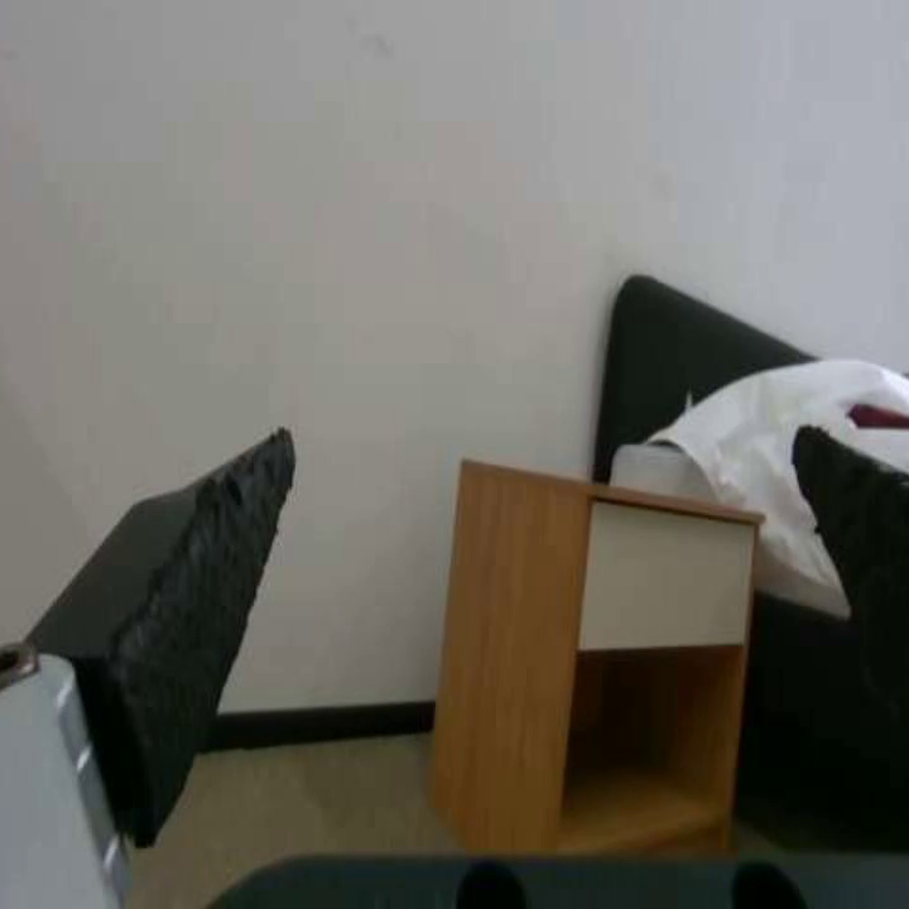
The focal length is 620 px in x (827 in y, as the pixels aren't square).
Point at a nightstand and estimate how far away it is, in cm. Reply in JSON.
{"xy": [649, 641], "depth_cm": 86.4}
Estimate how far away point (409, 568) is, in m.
1.239
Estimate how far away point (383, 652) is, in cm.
121.3
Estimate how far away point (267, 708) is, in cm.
109.5
